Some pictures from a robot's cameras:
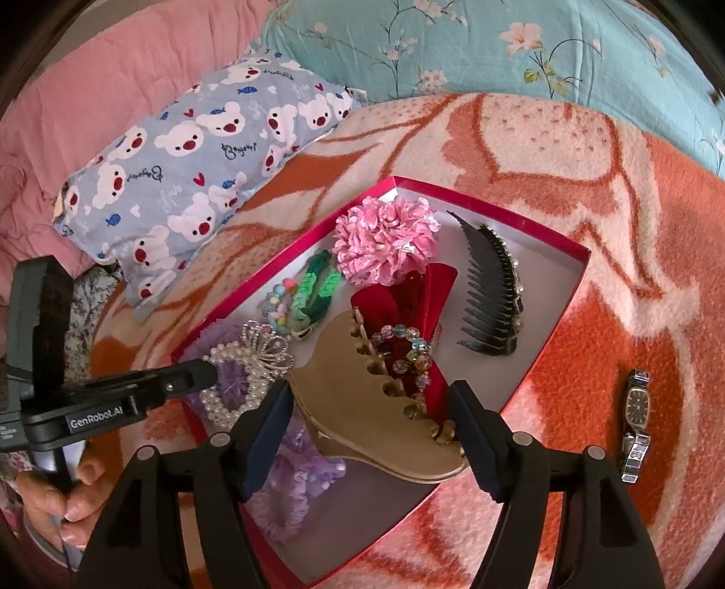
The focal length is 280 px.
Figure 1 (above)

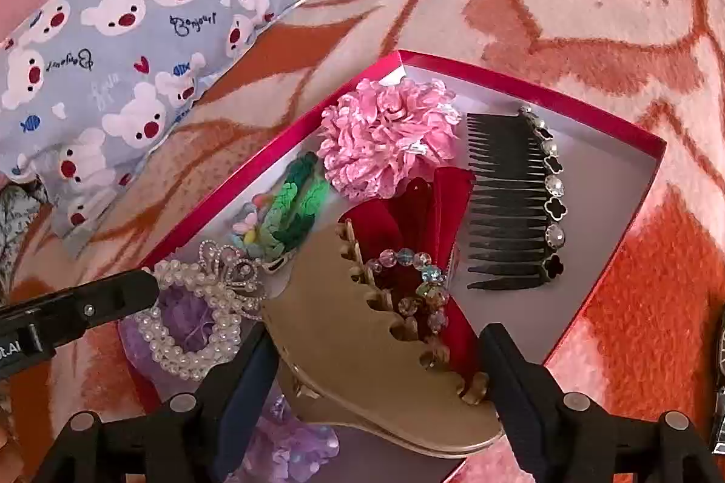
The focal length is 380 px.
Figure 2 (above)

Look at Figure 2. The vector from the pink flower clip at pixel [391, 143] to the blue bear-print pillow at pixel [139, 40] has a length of 309 millimeters.
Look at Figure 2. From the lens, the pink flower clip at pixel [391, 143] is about 201 millimeters away.
